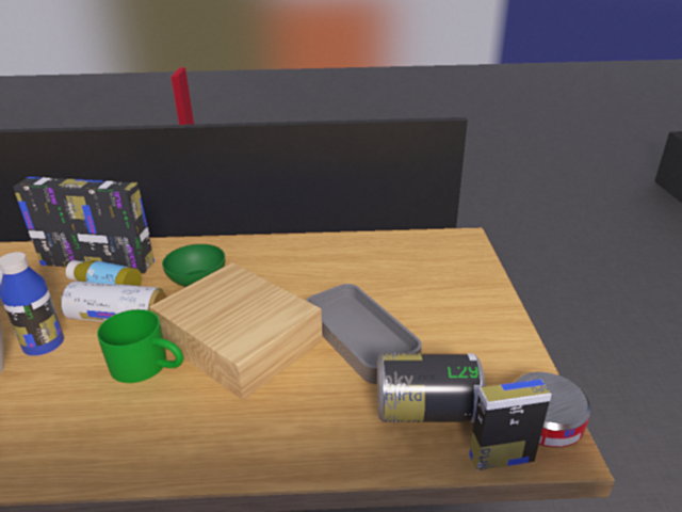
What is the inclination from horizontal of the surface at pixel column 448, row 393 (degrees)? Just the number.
54

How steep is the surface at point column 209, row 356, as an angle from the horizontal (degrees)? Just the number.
90

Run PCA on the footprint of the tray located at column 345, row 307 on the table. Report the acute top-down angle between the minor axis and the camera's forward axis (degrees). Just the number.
58

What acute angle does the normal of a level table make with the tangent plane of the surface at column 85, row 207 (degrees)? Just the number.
0

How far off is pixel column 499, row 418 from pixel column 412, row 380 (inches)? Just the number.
3.8

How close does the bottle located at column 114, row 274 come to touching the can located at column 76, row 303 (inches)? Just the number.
0.5

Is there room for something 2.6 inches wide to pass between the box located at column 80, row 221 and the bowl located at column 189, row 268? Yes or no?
no

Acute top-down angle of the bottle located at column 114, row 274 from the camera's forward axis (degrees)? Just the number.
70

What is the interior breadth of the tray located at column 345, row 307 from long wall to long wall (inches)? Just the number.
3.0

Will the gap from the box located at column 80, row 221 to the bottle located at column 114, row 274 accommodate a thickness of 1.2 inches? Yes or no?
no

